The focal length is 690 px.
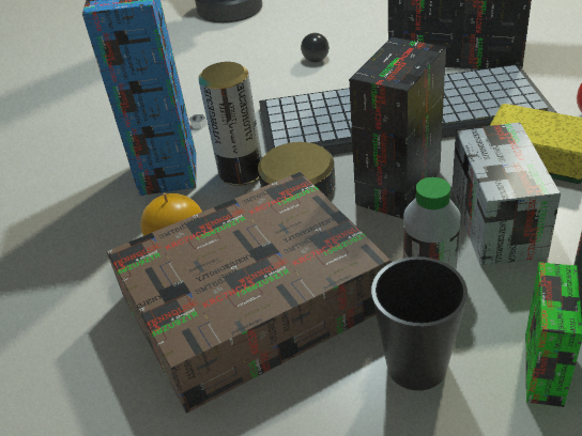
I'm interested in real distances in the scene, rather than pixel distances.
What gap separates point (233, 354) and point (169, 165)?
293mm

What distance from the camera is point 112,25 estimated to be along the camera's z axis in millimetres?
675

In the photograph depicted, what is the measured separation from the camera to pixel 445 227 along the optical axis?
60.1cm

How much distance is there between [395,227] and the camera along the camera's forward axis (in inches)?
28.43

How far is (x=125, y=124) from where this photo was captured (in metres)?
0.746

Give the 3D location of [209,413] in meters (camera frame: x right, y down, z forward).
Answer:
(-0.067, 0.160, 0.572)

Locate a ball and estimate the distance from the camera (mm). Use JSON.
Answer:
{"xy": [315, 47], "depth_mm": 984}

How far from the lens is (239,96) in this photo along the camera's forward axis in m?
0.729

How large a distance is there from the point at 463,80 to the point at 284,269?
0.441 meters

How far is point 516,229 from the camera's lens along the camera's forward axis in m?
0.636

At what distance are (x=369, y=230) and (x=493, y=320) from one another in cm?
16.8

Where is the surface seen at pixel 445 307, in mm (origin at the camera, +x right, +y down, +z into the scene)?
(126, 73, 559)

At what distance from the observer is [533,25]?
1041 millimetres

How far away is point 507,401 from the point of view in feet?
1.799

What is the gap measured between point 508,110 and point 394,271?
342mm
